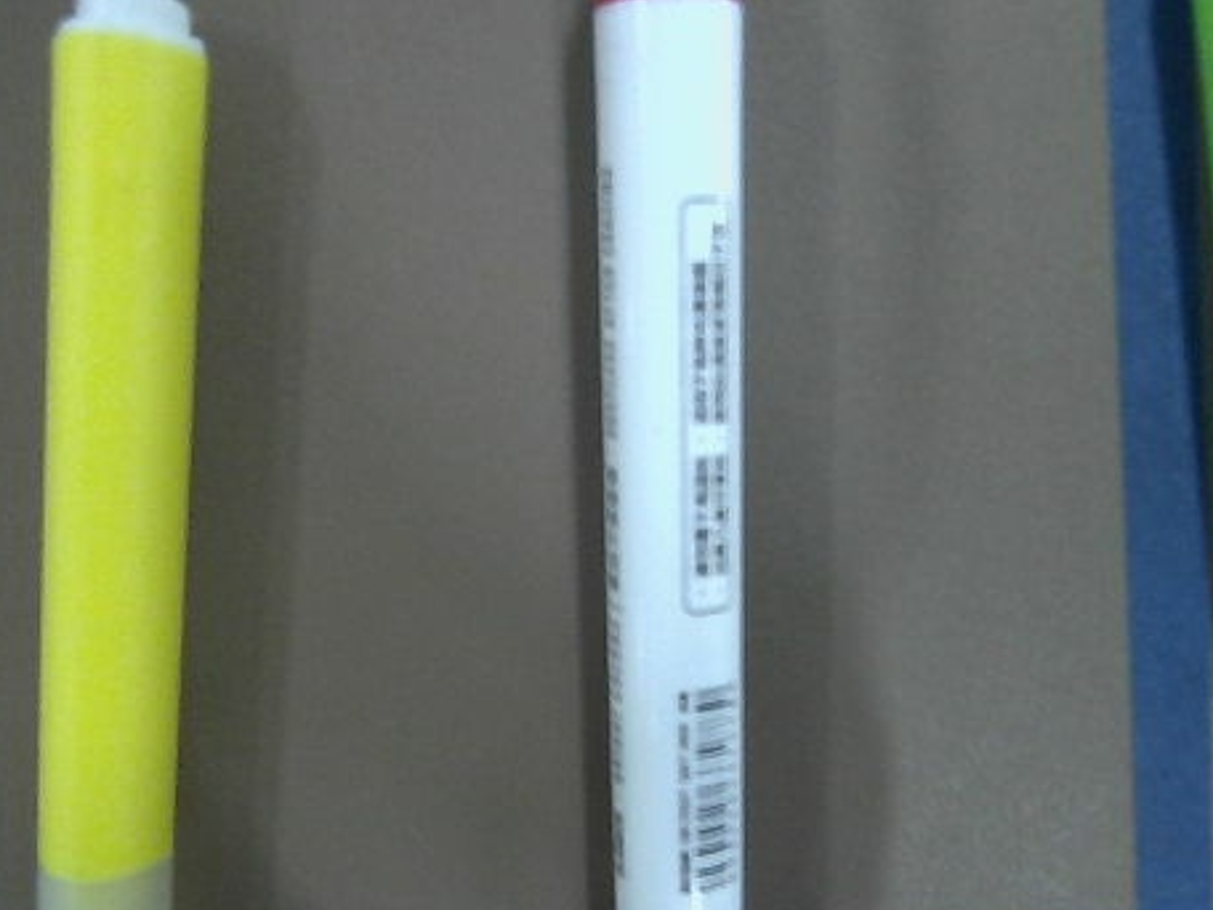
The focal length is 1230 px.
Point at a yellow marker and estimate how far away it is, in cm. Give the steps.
Pixel: (126, 57)
Edges: (43, 563), (181, 566)
Apparent size = sqrt((181 - 43)^2 + (566 - 563)^2) = 138 px
Real size ≈ 1.4 cm
Distance = focal length * real size / apparent size = 1230 * 1.4 / 138 = 12.5 cm
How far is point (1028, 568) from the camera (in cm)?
14.9
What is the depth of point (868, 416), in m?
0.15
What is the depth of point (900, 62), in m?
0.14
